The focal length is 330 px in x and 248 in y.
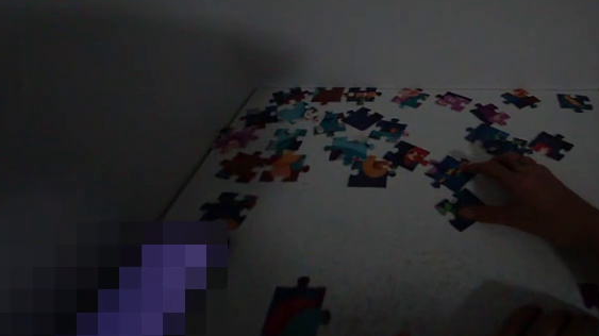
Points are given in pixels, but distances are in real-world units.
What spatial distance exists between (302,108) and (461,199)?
29.4 cm

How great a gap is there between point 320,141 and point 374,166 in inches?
3.64

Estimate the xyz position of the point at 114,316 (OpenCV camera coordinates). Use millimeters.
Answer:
(-130, 140, 373)

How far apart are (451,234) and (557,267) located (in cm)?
10.4

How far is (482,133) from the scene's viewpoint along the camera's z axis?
0.412 metres

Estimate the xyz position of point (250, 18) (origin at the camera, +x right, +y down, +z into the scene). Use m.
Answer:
(-0.093, -0.318, 0.533)

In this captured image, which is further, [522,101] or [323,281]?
[522,101]

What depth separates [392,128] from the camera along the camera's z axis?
45.7 cm

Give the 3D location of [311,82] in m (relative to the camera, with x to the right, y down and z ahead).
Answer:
(0.011, -0.184, 0.557)

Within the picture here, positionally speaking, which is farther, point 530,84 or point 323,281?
point 530,84

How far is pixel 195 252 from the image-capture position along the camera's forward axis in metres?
0.397

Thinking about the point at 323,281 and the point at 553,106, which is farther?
the point at 553,106

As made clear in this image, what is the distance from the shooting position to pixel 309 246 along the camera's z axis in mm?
386

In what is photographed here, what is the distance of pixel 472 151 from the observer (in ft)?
1.313

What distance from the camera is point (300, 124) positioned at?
1.657 ft

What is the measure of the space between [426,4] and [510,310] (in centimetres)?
51.7

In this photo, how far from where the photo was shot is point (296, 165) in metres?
0.458

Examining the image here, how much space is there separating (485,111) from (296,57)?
1.087ft

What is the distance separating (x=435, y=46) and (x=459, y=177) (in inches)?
11.30

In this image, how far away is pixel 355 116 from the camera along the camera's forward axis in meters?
0.491

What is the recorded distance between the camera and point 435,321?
308 mm
